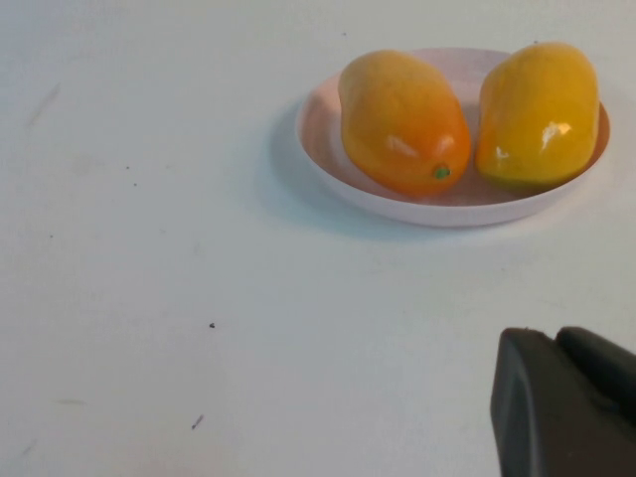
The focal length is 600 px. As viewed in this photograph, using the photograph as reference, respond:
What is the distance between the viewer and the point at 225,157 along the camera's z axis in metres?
0.392

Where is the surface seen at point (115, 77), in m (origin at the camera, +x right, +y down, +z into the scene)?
(-0.161, -0.138, 0.492)

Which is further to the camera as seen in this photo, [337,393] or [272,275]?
[272,275]

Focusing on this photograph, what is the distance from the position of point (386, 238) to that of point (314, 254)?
40 millimetres

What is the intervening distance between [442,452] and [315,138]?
0.212 metres

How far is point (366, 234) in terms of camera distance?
326 millimetres

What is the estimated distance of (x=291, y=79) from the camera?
46.3 centimetres

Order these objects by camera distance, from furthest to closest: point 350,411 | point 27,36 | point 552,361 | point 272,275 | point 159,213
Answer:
point 27,36 > point 159,213 > point 272,275 > point 350,411 > point 552,361

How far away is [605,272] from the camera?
0.290m

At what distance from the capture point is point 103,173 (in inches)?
15.41

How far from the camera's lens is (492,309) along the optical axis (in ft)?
0.916

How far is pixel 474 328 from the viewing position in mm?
273

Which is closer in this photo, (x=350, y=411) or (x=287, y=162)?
(x=350, y=411)

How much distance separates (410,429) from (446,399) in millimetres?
20

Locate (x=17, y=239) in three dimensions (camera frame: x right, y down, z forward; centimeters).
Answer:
(-17.1, -0.4, 34.9)

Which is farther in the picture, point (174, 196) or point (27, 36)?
point (27, 36)

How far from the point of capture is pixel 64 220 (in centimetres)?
35.9

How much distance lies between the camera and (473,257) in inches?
12.00

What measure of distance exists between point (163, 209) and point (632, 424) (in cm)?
31.2

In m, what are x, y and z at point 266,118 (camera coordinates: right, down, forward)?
(-0.033, -0.090, 0.423)

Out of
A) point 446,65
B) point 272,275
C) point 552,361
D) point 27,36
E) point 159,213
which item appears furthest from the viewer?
point 27,36

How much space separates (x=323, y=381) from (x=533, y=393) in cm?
18.0

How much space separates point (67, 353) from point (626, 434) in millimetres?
261
